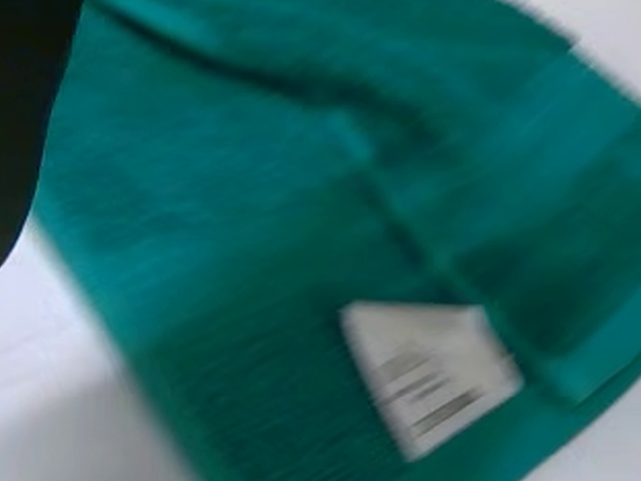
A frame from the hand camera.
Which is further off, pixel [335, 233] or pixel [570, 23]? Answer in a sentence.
Pixel [570, 23] is further away.
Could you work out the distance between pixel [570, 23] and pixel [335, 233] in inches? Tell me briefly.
About 10.6 in apart.
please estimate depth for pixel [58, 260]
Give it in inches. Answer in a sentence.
It's about 8.3 in away.
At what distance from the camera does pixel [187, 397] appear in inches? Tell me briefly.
7.8 in, roughly.
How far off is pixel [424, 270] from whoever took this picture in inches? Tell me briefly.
Close to 10.0 in.
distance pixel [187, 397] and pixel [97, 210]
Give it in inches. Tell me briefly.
roughly 2.3 in
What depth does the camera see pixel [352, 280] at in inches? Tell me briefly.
Somewhere near 9.5 in.
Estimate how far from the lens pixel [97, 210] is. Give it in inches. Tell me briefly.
8.8 in from the camera.
